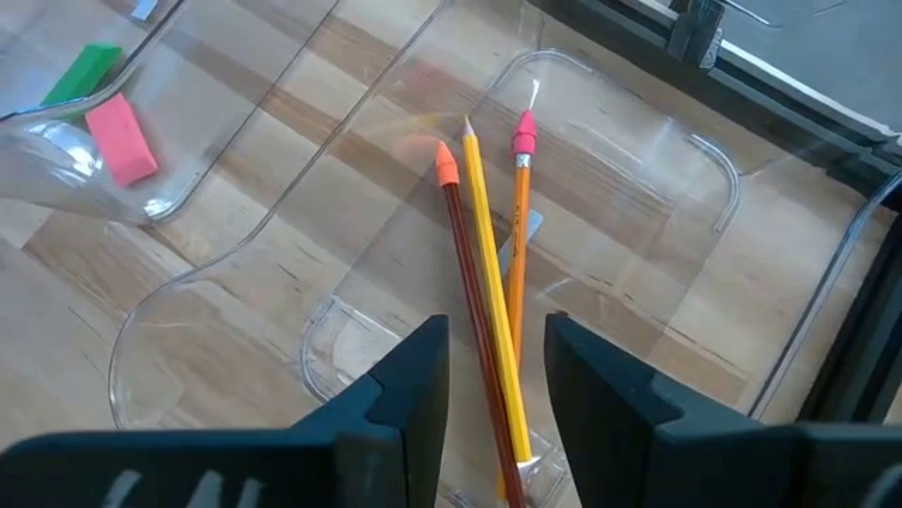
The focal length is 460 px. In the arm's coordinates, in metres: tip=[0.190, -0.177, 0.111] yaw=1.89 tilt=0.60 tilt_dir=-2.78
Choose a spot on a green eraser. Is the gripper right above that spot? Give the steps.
Green eraser: at (82, 71)
Where the gripper would land: (487, 351)
Gap right in the image ≈ -0.223 m
Gap up in the image ≈ 0.150 m
Image right, in the arm's axes = (cos(yaw), sin(yaw)) = (cos(1.89), sin(1.89)) = (-0.314, 0.949)
Image up, in the arm's axes = (-sin(yaw), cos(yaw)) = (-0.949, -0.314)
Move = gap right × image right + gap up × image up = -0.223 × (-0.314, 0.949) + 0.150 × (-0.949, -0.314) = (-0.072, -0.259) m
New position = tip + move = (0.190, -0.177) + (-0.072, -0.259) = (0.118, -0.436) m
Length of the move = √((-0.072)² + (-0.259)²) = 0.269 m
Lined up (within 0.02 m)? 0.269 ≥ 0.02, so no
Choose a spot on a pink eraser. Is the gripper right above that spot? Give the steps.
Pink eraser: at (120, 141)
Where the gripper would land: (487, 351)
Gap right in the image ≈ -0.199 m
Gap up in the image ≈ 0.109 m
Image right, in the arm's axes = (cos(yaw), sin(yaw)) = (cos(1.89), sin(1.89)) = (-0.314, 0.949)
Image up, in the arm's axes = (-sin(yaw), cos(yaw)) = (-0.949, -0.314)
Move = gap right × image right + gap up × image up = -0.199 × (-0.314, 0.949) + 0.109 × (-0.949, -0.314) = (-0.041, -0.223) m
New position = tip + move = (0.190, -0.177) + (-0.041, -0.223) = (0.149, -0.400) m
Length of the move = √((-0.041)² + (-0.223)²) = 0.227 m
Lined up (within 0.02 m)? 0.227 ≥ 0.02, so no
